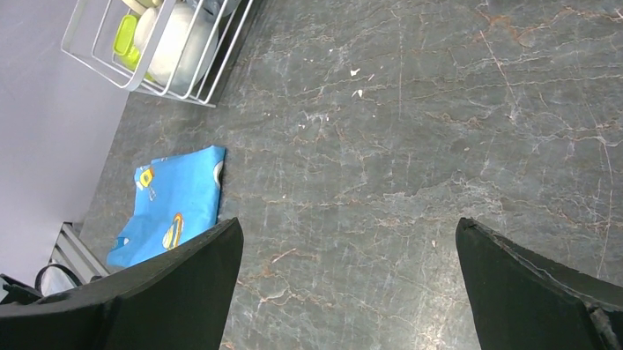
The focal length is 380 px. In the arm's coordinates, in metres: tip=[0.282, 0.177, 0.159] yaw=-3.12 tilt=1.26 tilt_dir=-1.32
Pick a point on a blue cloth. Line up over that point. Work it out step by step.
Blue cloth: pixel (176, 204)
Spot straight below the gripper: (471, 258)
Offset right in the picture ≈ -0.359 m
Offset up in the picture ≈ 0.087 m
Picture right, in the arm's axes = (cos(yaw), sin(yaw)) = (cos(-3.12), sin(-3.12)) = (-1.000, -0.022)
Picture up, in the arm's axes = (-sin(yaw), cos(yaw)) = (0.022, -1.000)
Move = offset right × picture right + offset up × picture up = -0.359 × (-1.000, -0.022) + 0.087 × (0.022, -1.000) = (0.361, -0.079) m
Goal = tip + move = (0.282, 0.177) + (0.361, -0.079) = (0.643, 0.098) m
Length of the move = √(0.361² + (-0.079)²) = 0.370 m
Lined up before the move (within 0.02 m)? 0.370 ≥ 0.02, so no
